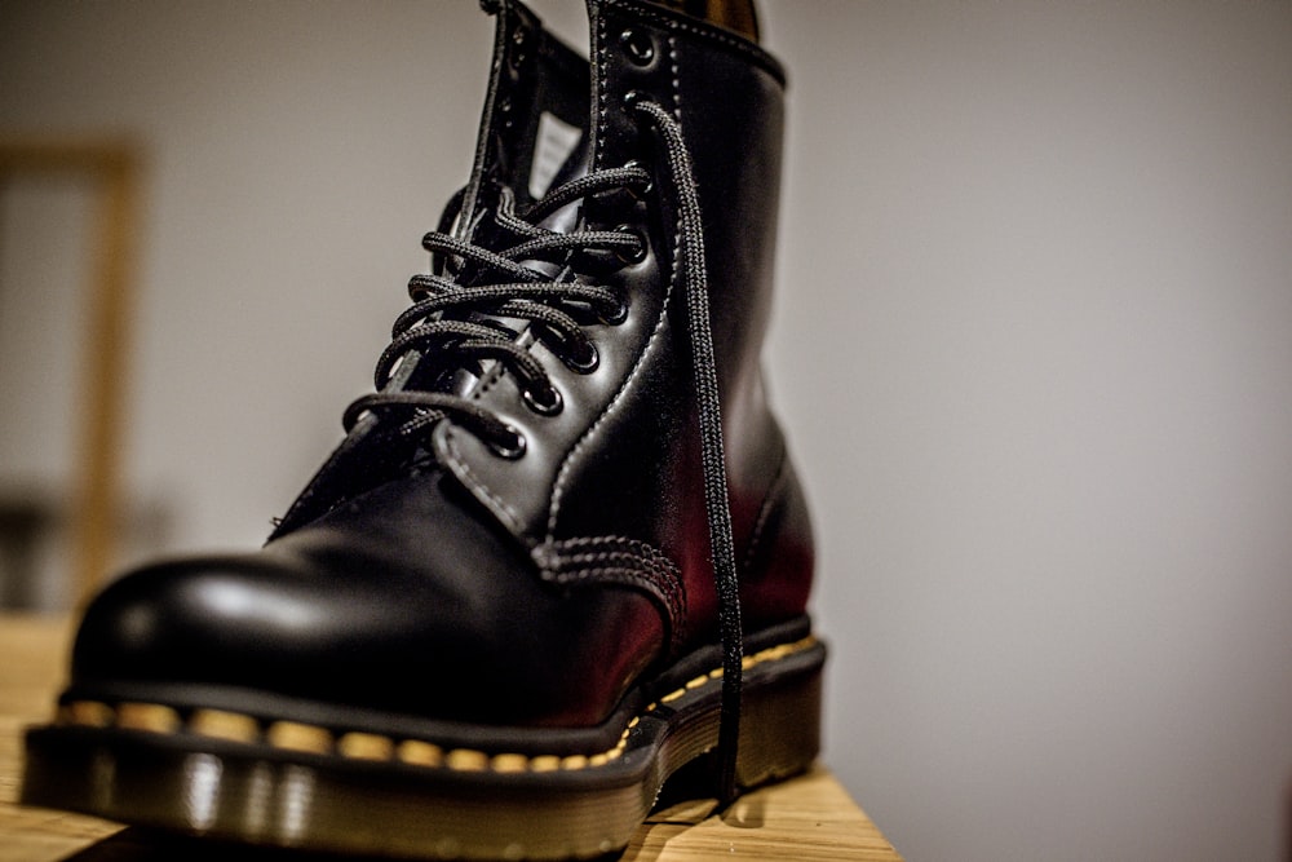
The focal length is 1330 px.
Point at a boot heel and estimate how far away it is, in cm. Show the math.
Location: (779, 729)
Endpoints: (750, 786), (823, 650)
Size in pixels = √((823 - 750)² + (786 - 650)²) = 154 px
True size ≈ 5.0 cm
Depth = focal length × true size / size in pixels = 1330 × 5.0 / 154 = 43.2 cm
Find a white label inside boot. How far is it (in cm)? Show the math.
Location: (551, 151)
Endpoints: (535, 198), (562, 120)
Size in pixels = √((562 - 535)² + (198 - 120)²) = 83 px
True size ≈ 2.8 cm
Depth = focal length × true size / size in pixels = 1330 × 2.8 / 83 = 44.9 cm
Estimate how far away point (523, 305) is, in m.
0.373
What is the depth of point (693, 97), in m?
0.408
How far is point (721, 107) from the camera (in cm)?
41.5
